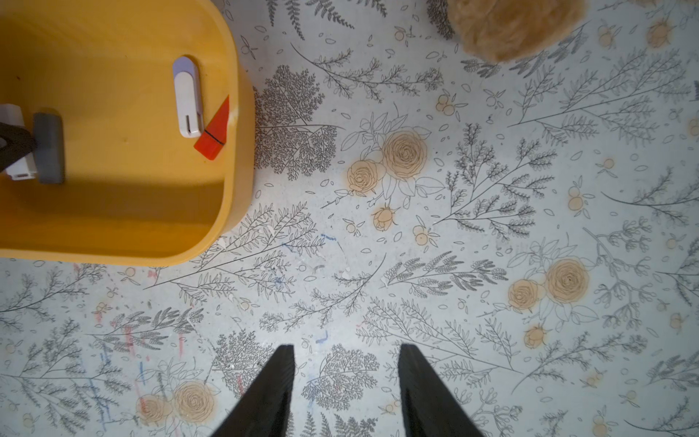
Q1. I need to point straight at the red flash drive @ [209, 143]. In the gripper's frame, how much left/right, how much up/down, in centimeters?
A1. left 11.6 and up 4.9

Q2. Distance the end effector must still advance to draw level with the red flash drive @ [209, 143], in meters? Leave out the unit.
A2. 0.146

